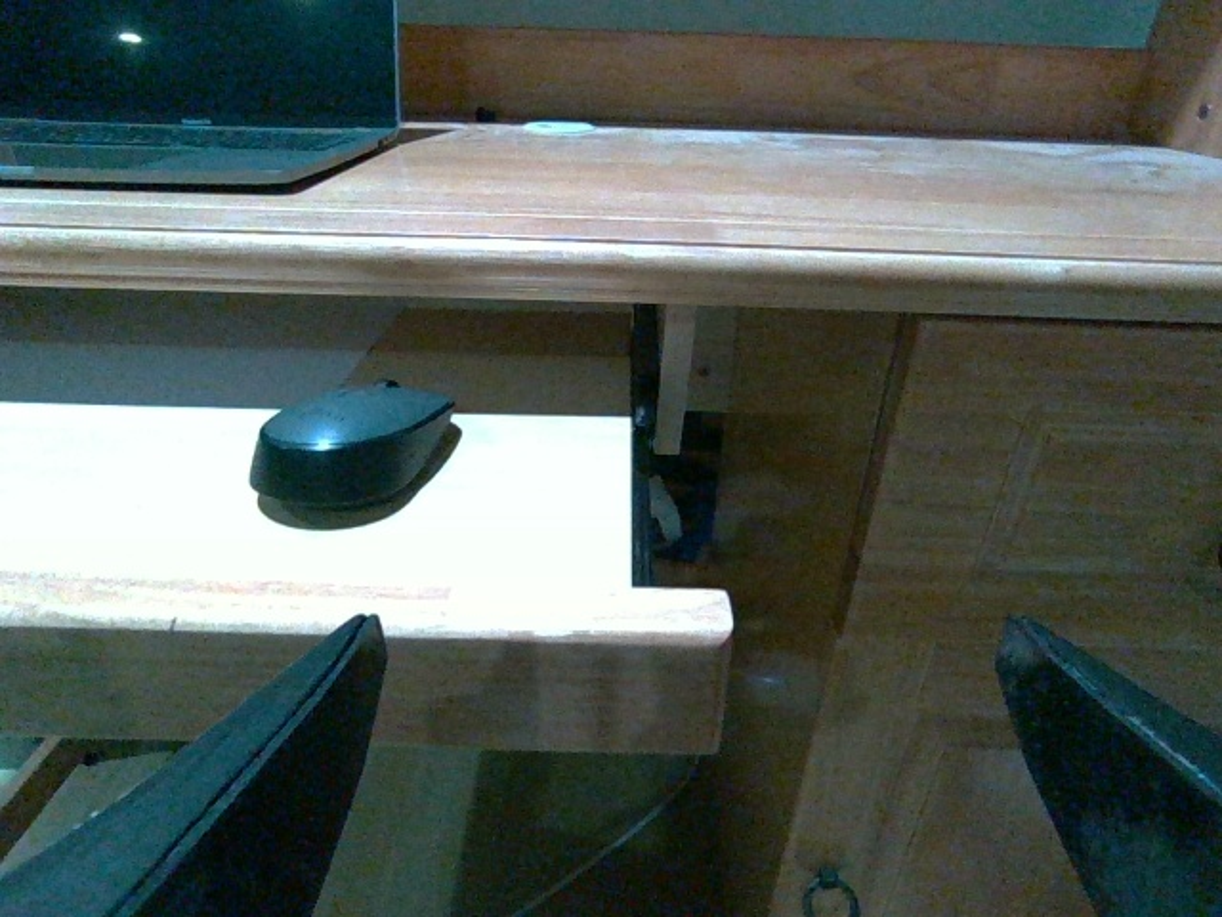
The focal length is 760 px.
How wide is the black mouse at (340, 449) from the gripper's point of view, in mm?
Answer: Approx. 72 millimeters
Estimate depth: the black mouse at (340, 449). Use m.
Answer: Approx. 0.265 meters
